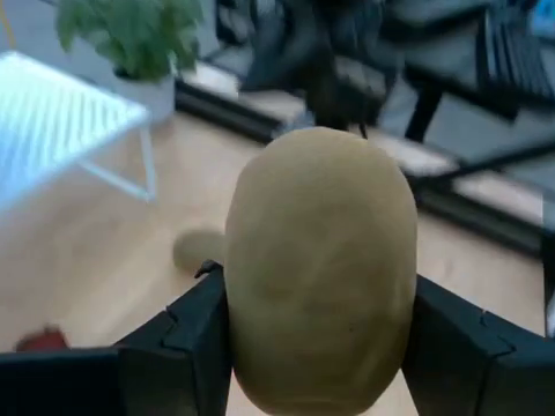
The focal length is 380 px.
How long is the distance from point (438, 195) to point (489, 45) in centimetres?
51.8

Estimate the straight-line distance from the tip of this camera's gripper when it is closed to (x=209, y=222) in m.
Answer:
0.401

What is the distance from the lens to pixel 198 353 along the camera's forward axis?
0.062 metres

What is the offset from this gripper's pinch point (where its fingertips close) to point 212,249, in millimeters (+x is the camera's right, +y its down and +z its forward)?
(-83, 25, 307)

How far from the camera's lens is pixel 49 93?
42.0 centimetres

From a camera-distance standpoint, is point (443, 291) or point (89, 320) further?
point (89, 320)

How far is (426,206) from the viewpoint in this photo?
1.841 feet

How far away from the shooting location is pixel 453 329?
0.069 m

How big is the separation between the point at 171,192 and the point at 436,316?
0.490 m

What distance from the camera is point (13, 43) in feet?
8.377

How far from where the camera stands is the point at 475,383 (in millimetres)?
63

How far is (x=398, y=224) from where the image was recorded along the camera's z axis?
3.19 inches

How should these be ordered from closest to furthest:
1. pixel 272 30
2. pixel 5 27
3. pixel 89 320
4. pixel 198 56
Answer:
pixel 272 30
pixel 89 320
pixel 198 56
pixel 5 27

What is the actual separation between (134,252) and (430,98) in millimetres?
729

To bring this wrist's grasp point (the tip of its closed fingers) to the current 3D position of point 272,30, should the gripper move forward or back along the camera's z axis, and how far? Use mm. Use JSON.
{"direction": "forward", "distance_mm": 197}

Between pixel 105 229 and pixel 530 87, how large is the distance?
793 mm

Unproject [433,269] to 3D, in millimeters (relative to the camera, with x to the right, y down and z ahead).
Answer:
(204, 81, 488)

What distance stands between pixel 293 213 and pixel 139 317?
1.181 feet

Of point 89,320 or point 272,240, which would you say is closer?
point 272,240

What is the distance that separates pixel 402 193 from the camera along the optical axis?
0.084 m

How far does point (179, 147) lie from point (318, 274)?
565 mm

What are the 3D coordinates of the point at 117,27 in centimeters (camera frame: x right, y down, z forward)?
(-19.9, -22.5, 46.4)

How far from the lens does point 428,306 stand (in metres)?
0.078

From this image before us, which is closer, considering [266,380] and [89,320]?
[266,380]

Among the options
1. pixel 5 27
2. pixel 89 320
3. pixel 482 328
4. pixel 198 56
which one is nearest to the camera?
pixel 482 328

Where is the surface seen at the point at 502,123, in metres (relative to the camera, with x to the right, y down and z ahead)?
(0.489, -0.185, 0.809)

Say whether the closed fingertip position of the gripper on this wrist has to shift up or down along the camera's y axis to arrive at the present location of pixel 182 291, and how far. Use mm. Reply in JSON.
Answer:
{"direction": "down", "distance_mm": 73}
